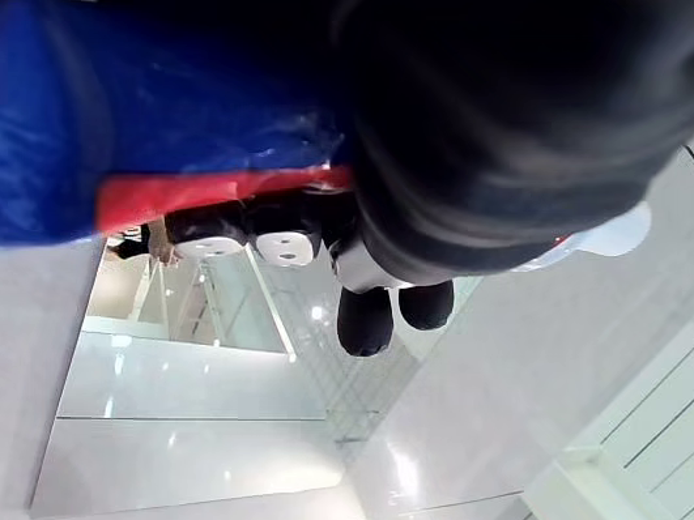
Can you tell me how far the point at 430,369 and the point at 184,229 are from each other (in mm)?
868

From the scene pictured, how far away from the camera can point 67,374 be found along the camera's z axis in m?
0.520

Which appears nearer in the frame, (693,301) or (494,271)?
(494,271)

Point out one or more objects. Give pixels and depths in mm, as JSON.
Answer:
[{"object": "tube", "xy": [69, 120], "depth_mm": 58}]

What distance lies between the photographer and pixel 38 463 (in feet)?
1.910

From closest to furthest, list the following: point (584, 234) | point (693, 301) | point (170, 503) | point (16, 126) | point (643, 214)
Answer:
point (16, 126) < point (584, 234) < point (643, 214) < point (170, 503) < point (693, 301)

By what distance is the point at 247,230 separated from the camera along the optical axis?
10.3 cm

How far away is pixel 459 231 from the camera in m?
0.073

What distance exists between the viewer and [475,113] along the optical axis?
0.054 meters

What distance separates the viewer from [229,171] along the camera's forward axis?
0.240 ft

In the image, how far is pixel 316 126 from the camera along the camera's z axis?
0.253 ft

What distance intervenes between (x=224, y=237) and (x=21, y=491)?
0.754 metres

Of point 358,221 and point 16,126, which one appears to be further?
point 358,221

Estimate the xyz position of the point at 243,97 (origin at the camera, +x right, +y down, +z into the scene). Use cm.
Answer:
(-1.8, -2.8, 7.0)

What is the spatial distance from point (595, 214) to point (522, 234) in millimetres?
14

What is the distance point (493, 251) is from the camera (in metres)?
0.081

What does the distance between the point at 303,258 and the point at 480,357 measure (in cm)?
91.3

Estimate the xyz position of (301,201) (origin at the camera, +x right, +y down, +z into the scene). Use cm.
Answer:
(-1.0, -1.3, 9.1)
